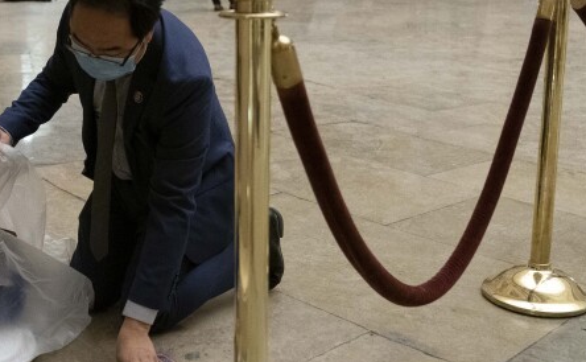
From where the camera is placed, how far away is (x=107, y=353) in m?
2.47

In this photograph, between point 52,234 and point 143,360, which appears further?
point 52,234

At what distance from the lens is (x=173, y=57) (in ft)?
7.44

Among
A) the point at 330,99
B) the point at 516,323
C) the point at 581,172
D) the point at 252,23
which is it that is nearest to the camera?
the point at 252,23

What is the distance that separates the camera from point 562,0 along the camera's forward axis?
2.87m

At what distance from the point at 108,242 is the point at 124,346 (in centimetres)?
46

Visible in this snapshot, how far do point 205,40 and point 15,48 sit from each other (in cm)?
193

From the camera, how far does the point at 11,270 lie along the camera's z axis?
2433 mm

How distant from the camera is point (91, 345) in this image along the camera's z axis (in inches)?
98.7

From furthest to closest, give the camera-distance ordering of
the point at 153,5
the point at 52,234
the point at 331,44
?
the point at 331,44 > the point at 52,234 > the point at 153,5

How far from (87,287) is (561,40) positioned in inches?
63.1

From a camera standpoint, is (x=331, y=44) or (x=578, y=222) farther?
(x=331, y=44)

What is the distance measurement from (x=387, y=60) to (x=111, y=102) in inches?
247

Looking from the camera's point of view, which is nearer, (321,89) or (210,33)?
(321,89)

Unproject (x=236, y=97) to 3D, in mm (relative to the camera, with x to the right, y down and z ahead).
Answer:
(-99, -147, 1612)

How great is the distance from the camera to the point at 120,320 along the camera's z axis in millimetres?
2692

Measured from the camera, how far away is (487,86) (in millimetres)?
7102

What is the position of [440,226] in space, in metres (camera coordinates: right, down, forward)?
(0.58, 0.18, 3.72)

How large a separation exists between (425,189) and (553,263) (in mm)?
1003

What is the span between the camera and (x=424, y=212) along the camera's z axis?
3.91m

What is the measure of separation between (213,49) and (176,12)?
4.11 m

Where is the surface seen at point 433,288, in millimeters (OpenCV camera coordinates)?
(321, 248, 2153)

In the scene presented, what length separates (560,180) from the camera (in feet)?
14.8
